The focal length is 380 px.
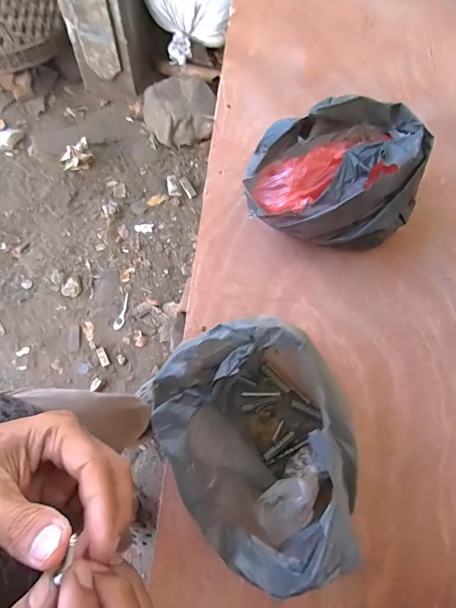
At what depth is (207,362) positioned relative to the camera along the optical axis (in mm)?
255

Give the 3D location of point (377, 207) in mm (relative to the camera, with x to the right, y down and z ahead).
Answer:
(162, -105, 417)

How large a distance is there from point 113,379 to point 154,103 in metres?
1.302

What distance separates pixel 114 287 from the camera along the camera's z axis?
5.388 feet

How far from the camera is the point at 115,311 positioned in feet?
5.294

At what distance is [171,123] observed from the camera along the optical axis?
1851 millimetres

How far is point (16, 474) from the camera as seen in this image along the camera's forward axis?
0.703ft

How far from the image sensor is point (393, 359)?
1.432ft

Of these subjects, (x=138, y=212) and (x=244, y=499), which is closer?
(x=244, y=499)

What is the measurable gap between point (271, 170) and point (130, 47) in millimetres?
1955

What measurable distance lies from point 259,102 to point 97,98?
187.6 cm

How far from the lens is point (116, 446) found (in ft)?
3.152

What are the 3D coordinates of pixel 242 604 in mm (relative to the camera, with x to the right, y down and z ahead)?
(14, 274, 351)

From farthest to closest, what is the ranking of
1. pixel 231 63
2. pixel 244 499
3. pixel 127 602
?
pixel 231 63 → pixel 244 499 → pixel 127 602

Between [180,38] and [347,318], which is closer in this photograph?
[347,318]

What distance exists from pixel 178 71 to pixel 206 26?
335mm

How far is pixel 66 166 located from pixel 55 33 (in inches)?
26.98

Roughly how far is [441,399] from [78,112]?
2.200 m

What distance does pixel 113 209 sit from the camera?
5.828 ft

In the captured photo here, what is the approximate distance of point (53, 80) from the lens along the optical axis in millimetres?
2189

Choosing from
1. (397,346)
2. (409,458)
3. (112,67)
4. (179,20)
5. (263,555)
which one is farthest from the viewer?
(112,67)

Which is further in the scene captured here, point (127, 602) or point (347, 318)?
point (347, 318)

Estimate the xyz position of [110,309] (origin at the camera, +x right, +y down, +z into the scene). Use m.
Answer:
(-0.495, 0.024, 1.613)
